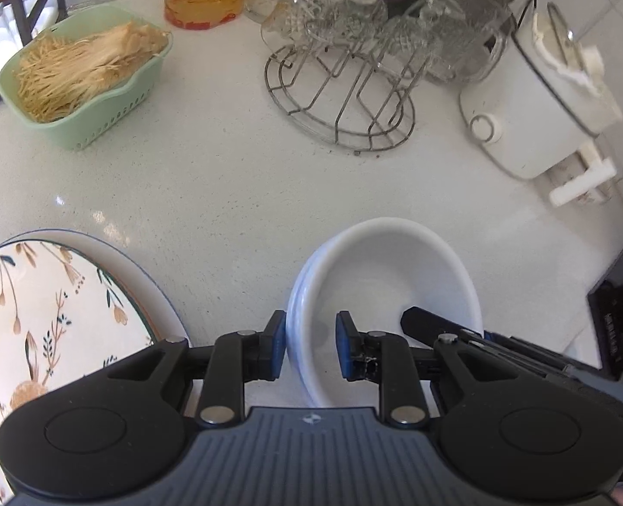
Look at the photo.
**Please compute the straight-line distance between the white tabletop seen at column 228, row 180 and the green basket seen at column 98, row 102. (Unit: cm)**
11.8 centimeters

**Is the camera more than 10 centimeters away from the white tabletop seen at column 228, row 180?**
Yes

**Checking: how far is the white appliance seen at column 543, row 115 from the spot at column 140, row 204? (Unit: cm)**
40.3 centimeters

